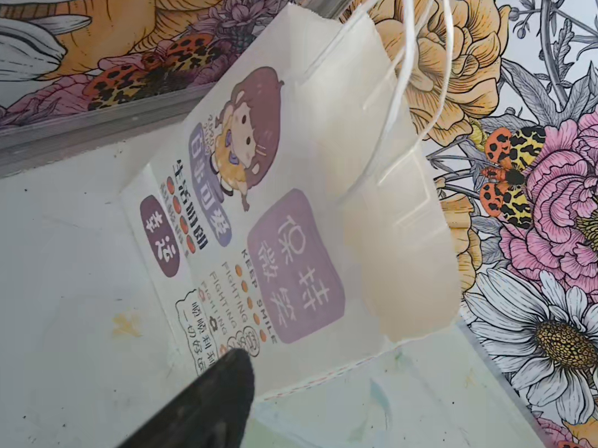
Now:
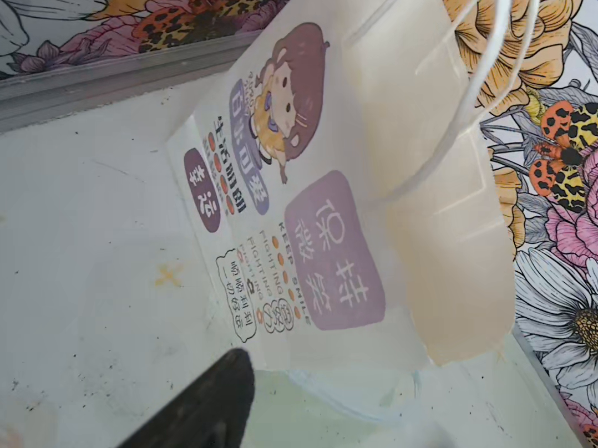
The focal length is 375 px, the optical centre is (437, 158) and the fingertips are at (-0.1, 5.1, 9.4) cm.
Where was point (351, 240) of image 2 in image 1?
[311, 248]
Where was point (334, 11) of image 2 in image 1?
[287, 55]
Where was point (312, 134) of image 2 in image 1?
[271, 160]
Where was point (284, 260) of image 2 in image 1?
[248, 286]
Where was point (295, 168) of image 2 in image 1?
[256, 194]
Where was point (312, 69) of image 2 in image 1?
[269, 105]
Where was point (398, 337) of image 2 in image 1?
[358, 328]
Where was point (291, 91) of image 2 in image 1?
[250, 126]
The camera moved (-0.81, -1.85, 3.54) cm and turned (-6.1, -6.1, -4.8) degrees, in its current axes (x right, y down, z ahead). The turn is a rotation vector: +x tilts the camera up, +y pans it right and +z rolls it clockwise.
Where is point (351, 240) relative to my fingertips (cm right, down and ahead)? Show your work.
In image 1: (311, 248)
Lens distortion: small
Corrected for the turn = (311, 248) rotated by (6.1, 6.1, 4.8) degrees = (351, 196)
Parallax in y = 196 - 240 = -44 px
Pixels from centre = 196 - 158 = 38 px
Depth = (focal length × move down - pixels from centre × move ahead) / parallax = (375 × (-1.85) - 38 × 3.54) / (-44) = (-693.75 - 134.52) / (-44) = -828.27 / (-44) = 18.8 cm
Right of the camera ≈ -4.3 cm
Down from the camera ≈ 3.9 cm
Offset = (right, down, depth) - fingertips = (-4.3, 3.9, 18.8) - (-0.1, 5.1, 9.4) = (-4.2, -1.2, 9.4) cm
Would the fingertips close on that exact spot? no
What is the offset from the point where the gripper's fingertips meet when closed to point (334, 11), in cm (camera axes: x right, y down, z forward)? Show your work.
In image 1: (287, 55)
Lens distortion: small
Corrected for the turn = (287, 55) rotated by (6.1, 6.1, 4.8) degrees = (338, 4)
Parallax in y = 4 - 11 = -7 px, too small to triangulate
Depth by eye ≈ 19.3 cm
Right of the camera ≈ -5.3 cm
Down from the camera ≈ -7.0 cm
Offset = (right, down, depth) - fingertips = (-5.3, -7.0, 19.3) - (-0.1, 5.1, 9.4) = (-5.2, -12.1, 9.9) cm
Would the fingertips close on that exact spot? no
